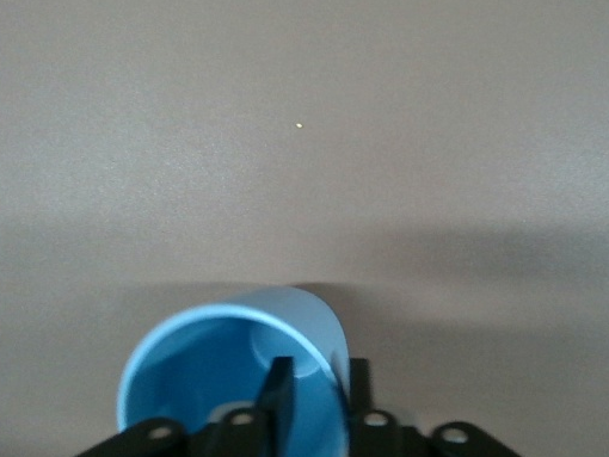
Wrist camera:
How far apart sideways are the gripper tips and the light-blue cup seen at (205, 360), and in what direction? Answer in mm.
Left by 53 millimetres
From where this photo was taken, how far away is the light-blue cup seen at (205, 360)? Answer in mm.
205 millimetres
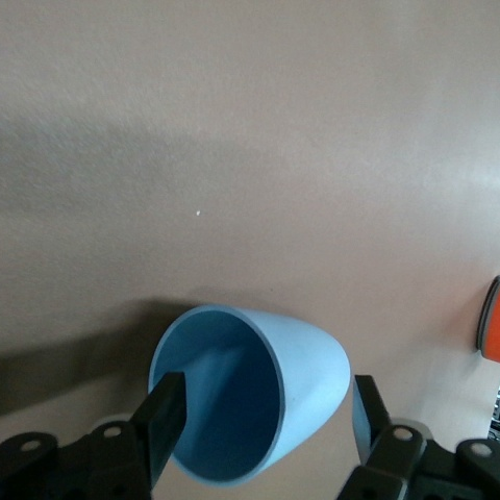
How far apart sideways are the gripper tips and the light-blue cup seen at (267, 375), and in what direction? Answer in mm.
Left by 6 millimetres
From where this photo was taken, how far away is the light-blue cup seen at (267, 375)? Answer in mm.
240 millimetres
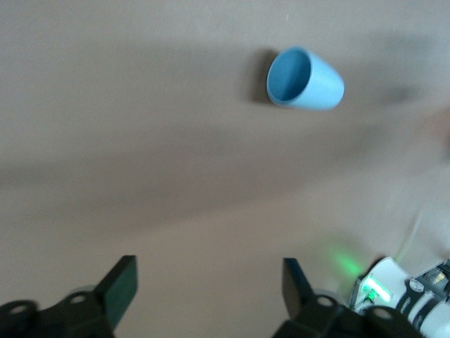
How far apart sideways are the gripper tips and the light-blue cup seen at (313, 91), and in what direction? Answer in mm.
Right by 120 millimetres
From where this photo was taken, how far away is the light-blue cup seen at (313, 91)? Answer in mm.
347 millimetres
